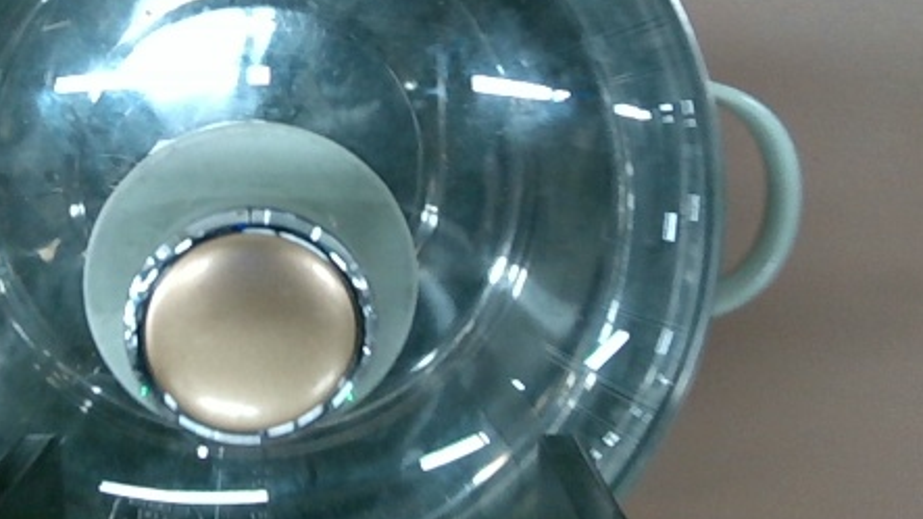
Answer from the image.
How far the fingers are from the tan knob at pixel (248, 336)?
3.6 centimetres
